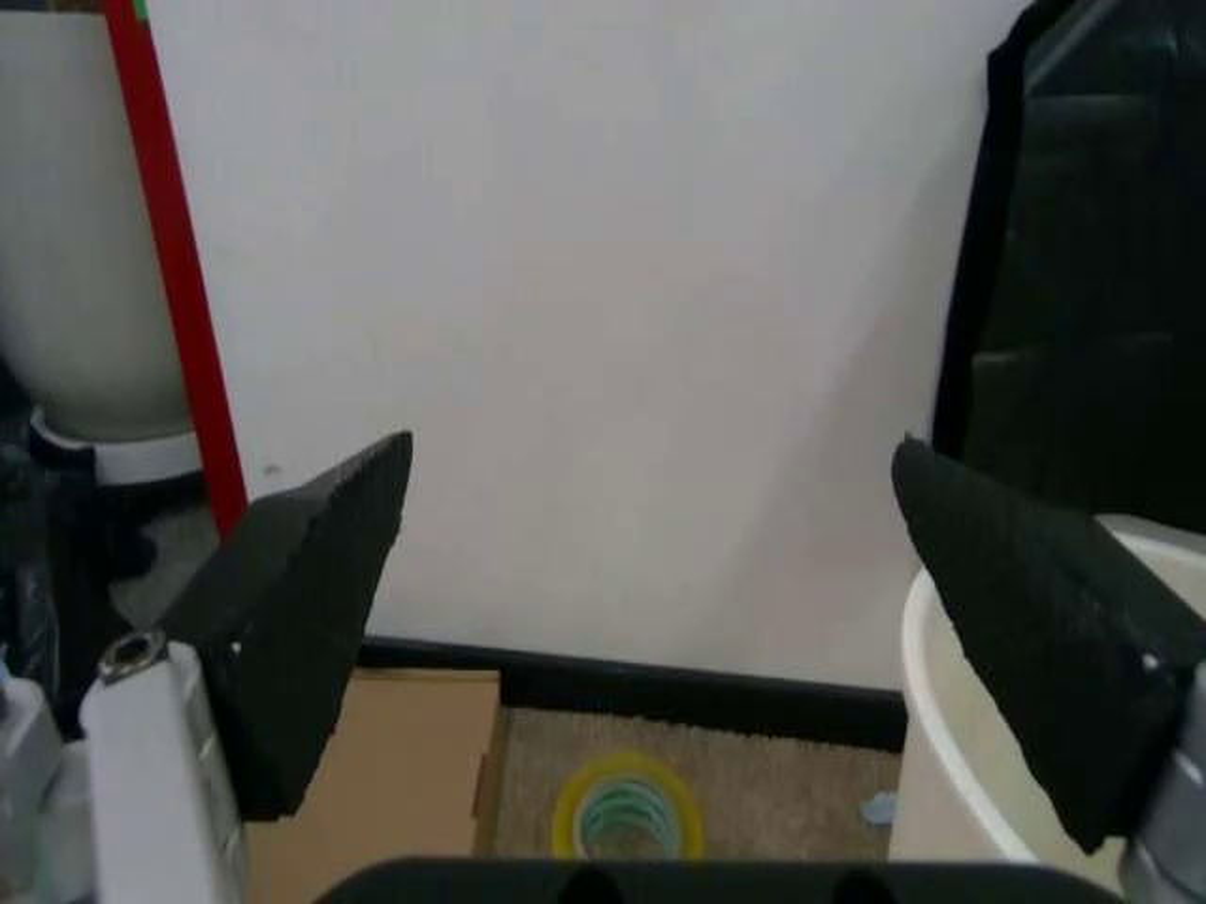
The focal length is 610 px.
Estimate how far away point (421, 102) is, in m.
0.446
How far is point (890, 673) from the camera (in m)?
0.577
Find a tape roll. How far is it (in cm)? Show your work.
Position in the image: (630, 790)
Opposite edges: (556, 805), (696, 805)
Span in the image = 696 - 556 = 140 px
Actual span: about 11.7 cm
Distance from the camera = focal length * actual span / span in the image = 610 * 11.7 / 140 = 51.0 cm
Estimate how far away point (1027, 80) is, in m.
0.375
